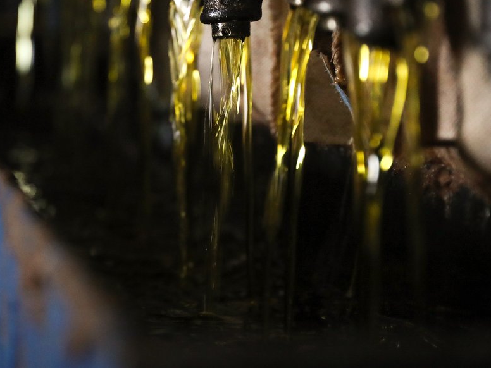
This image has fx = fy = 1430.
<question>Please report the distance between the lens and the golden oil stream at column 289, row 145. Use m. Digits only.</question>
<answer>0.969</answer>
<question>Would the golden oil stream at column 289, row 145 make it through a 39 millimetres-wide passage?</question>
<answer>yes</answer>
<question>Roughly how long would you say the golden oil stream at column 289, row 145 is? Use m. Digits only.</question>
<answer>0.206</answer>
